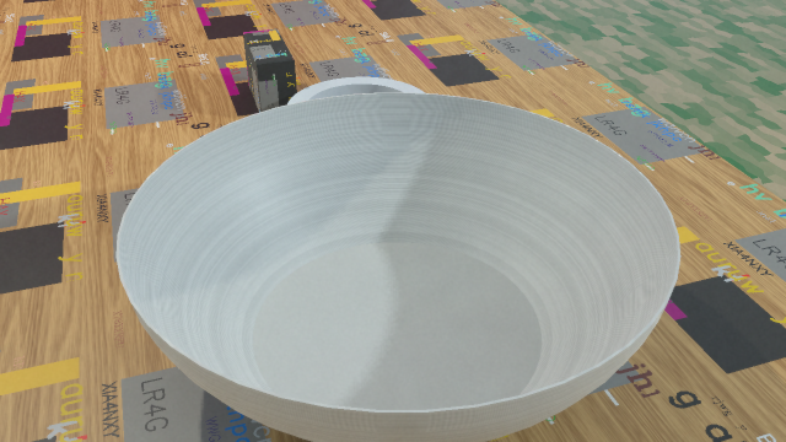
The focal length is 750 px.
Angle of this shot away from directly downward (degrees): 56°
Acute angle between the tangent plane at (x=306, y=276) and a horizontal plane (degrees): 0°
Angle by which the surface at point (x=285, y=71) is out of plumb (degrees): 0°
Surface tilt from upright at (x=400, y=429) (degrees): 13°
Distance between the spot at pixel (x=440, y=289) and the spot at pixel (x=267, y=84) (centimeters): 23.4 centimetres
